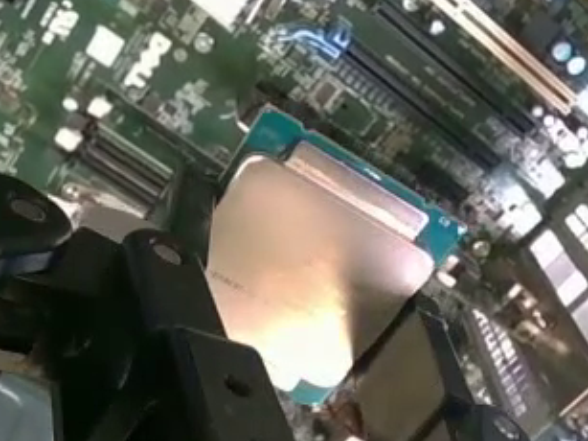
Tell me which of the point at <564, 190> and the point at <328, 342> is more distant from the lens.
The point at <564, 190>
